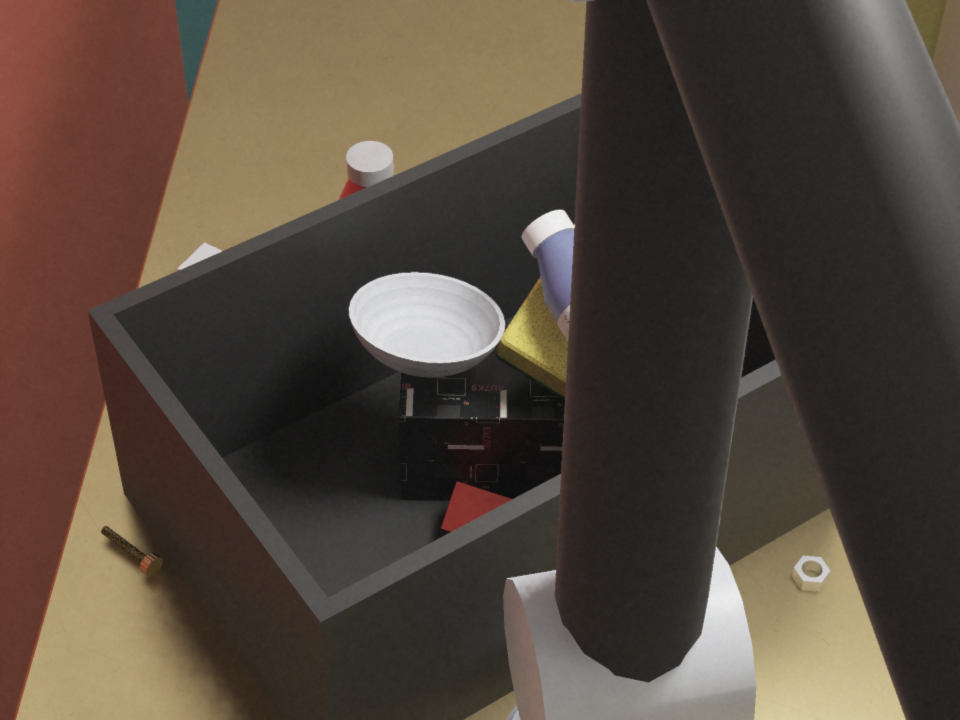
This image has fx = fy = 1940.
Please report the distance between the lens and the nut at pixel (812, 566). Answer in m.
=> Roughly 1.21 m
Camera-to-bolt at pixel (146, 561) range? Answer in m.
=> Roughly 1.19 m
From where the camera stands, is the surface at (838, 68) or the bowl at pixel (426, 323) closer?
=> The surface at (838, 68)
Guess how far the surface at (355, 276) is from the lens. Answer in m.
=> Roughly 1.22 m
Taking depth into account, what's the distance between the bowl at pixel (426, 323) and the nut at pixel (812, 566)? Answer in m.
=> Roughly 0.28 m
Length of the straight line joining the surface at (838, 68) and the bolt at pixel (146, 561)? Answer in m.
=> Roughly 0.72 m
